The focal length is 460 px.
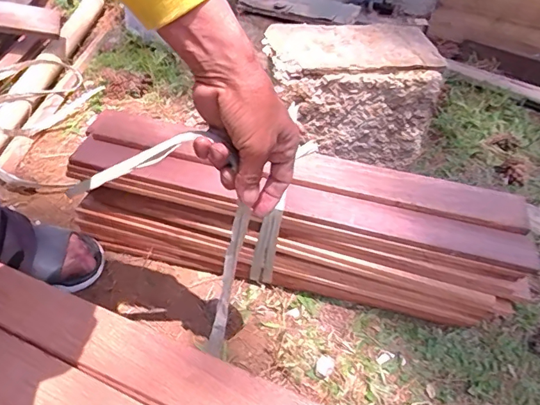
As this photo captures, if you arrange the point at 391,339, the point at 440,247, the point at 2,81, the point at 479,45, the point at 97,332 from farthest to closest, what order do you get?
the point at 479,45
the point at 2,81
the point at 391,339
the point at 440,247
the point at 97,332

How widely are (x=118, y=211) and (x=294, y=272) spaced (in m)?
0.28

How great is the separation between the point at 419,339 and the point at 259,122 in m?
0.48

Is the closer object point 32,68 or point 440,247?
point 440,247

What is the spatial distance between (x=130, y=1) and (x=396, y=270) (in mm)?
464

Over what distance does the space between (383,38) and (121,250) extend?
0.55 m

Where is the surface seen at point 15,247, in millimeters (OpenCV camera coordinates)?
(-357, 63, 625)

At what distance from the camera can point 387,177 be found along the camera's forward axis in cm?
64.3

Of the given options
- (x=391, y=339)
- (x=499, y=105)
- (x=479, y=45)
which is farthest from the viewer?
(x=479, y=45)

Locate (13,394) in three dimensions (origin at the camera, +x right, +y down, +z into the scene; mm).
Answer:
(-264, 197, 458)

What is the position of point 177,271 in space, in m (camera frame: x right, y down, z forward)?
(-0.147, 0.110, 0.720)

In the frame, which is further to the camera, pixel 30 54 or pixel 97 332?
pixel 30 54

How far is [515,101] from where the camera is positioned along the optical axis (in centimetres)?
114.8

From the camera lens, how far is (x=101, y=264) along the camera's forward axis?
0.69 metres

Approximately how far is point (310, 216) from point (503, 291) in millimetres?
263

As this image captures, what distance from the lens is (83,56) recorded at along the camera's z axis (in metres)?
1.11

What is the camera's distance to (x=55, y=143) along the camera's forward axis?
0.91 meters

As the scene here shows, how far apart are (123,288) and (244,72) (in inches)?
18.44

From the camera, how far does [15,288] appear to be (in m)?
0.54

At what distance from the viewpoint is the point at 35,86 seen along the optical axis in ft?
3.29

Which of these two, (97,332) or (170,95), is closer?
(97,332)

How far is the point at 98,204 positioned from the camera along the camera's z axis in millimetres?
684

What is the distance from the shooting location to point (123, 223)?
2.269 ft
